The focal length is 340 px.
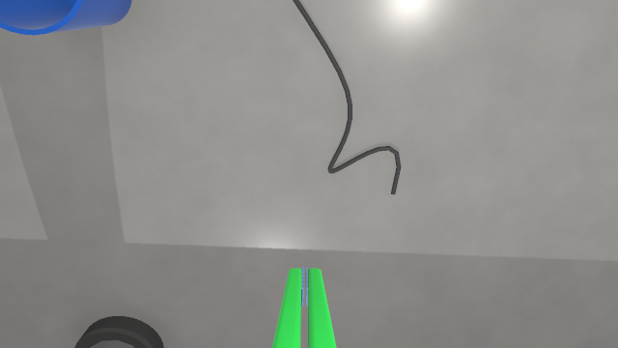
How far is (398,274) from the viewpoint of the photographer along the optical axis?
1.220 feet

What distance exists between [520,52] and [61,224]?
0.462 meters

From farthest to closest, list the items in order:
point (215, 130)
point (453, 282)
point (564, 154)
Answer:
1. point (453, 282)
2. point (564, 154)
3. point (215, 130)

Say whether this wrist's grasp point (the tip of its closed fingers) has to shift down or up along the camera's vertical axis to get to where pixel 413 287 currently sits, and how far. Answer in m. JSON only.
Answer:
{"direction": "down", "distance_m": 0.082}

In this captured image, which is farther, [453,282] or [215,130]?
[453,282]

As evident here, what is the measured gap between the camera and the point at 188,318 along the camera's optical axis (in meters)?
0.378

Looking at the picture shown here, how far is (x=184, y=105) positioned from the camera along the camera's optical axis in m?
0.302

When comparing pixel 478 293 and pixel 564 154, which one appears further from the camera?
pixel 478 293

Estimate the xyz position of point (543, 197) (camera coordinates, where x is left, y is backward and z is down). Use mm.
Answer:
(-242, -350, 24)

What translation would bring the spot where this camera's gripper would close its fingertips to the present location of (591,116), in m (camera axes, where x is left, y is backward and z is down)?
(-0.272, -0.172, -0.100)

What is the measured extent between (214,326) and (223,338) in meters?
0.020

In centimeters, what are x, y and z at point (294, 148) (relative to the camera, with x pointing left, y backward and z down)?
(1.4, -32.0, -2.4)

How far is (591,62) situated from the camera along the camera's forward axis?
1.006ft

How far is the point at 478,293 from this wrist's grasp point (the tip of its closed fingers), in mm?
318

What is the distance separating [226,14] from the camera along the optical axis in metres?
0.280

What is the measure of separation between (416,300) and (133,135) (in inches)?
13.49

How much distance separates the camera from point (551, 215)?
0.357 m

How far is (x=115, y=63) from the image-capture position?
0.944ft

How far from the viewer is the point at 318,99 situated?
0.306m

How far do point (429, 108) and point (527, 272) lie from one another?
227mm

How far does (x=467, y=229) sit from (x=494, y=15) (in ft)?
0.675

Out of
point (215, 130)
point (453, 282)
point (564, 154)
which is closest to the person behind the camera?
point (215, 130)

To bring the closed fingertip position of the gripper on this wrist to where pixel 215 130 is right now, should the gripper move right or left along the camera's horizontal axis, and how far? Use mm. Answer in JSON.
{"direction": "left", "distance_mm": 84}

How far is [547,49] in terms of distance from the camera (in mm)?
301

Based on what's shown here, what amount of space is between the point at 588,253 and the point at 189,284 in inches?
17.31

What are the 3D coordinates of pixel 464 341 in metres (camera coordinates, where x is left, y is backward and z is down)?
(-0.188, -0.409, 0.202)
